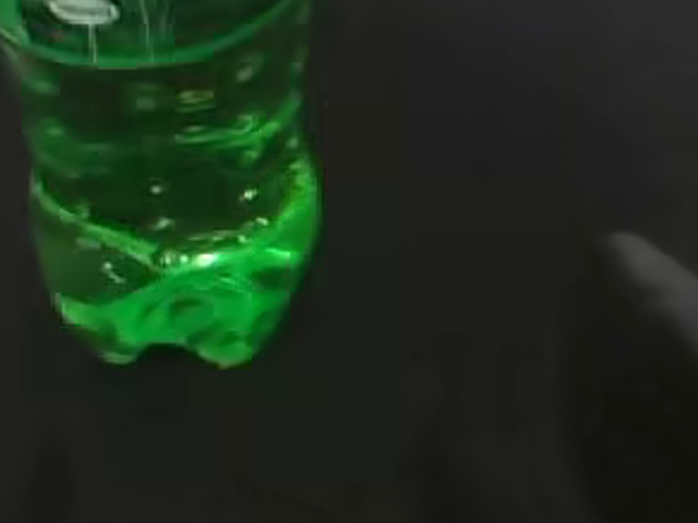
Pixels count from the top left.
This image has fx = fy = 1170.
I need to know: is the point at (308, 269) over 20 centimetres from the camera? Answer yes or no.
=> yes
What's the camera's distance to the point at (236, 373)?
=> approx. 23.0 centimetres
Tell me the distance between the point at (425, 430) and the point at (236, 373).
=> approx. 3.7 centimetres
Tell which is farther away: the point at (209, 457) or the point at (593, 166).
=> the point at (593, 166)
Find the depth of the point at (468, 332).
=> approx. 23.7 centimetres
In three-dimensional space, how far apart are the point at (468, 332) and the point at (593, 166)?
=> approx. 5.3 centimetres
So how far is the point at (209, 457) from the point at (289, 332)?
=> approx. 3.1 centimetres
